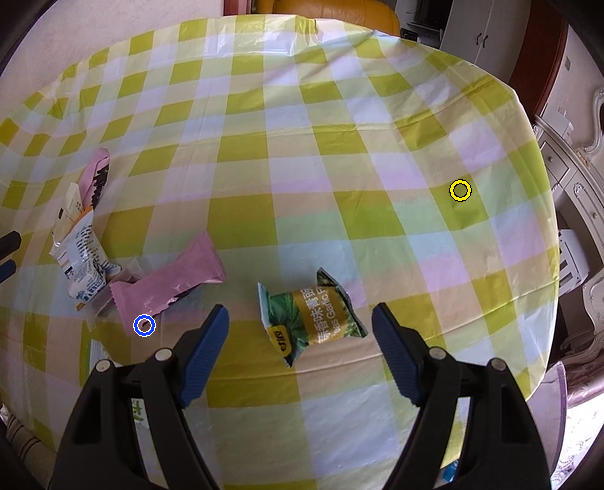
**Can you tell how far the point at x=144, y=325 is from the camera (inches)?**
5 in

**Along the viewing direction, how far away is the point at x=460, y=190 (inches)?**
8 in

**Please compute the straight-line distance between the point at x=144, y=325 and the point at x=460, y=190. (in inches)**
13 in

